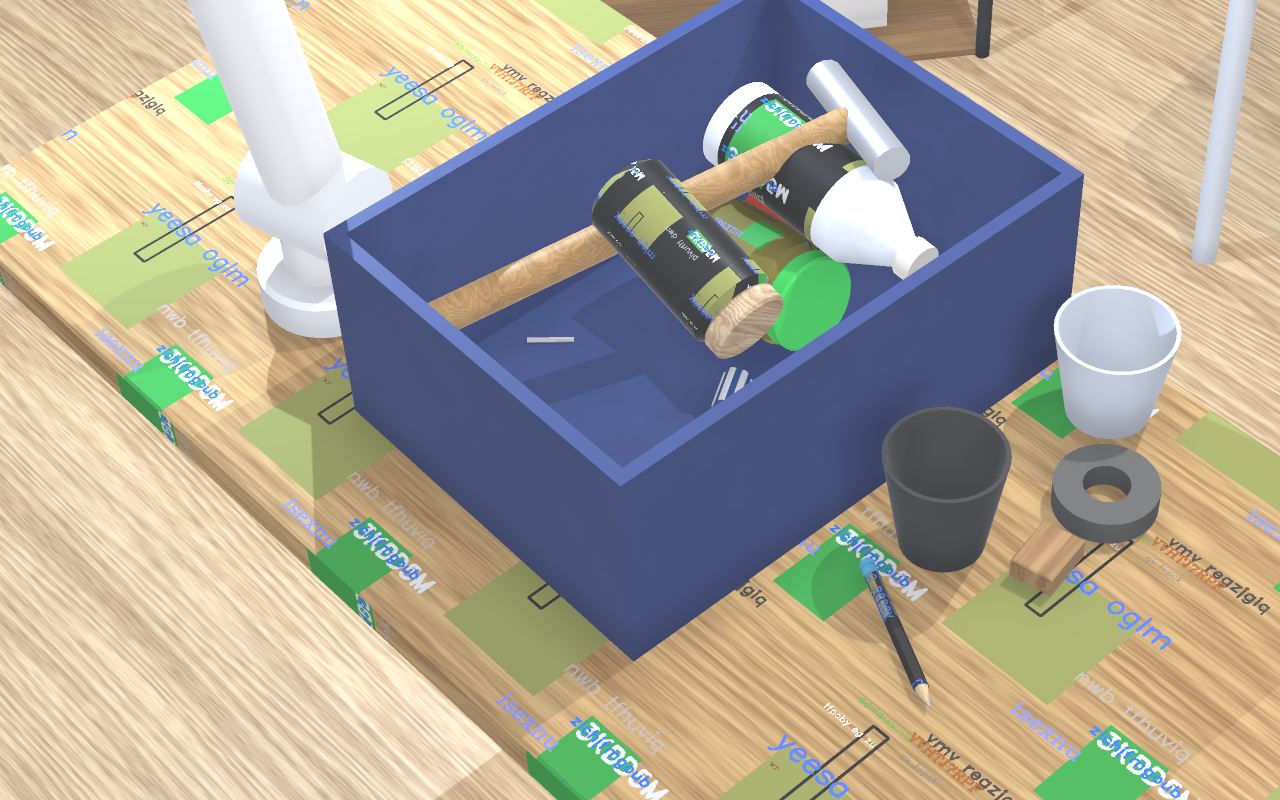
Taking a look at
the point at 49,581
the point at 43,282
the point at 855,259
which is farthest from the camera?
the point at 49,581

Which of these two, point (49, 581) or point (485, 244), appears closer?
point (485, 244)

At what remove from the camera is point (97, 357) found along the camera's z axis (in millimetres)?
1900

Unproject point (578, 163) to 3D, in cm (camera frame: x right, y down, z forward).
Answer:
(-4.3, -16.6, 184.4)

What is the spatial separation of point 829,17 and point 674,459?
0.42 metres

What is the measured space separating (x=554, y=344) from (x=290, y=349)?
190mm

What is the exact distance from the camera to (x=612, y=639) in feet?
5.55

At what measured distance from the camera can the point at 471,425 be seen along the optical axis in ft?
5.55

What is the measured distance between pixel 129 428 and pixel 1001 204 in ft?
4.38

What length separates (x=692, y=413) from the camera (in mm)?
1824

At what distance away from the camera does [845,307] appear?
1.82 m

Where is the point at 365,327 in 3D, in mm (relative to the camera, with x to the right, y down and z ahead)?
(-182, -48, 1748)

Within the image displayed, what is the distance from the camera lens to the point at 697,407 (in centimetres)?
182.8

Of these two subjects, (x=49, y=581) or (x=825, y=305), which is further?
(x=49, y=581)

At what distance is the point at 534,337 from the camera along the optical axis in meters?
1.88

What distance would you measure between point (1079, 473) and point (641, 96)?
404 millimetres

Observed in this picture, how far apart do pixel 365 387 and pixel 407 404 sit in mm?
57

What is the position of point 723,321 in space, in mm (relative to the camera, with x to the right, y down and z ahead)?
(53, -50, 1673)

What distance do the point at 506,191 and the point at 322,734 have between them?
916 mm

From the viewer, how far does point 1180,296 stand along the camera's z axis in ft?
9.58

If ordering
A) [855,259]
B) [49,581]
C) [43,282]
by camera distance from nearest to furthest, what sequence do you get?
1. [855,259]
2. [43,282]
3. [49,581]

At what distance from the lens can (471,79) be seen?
2.09 metres
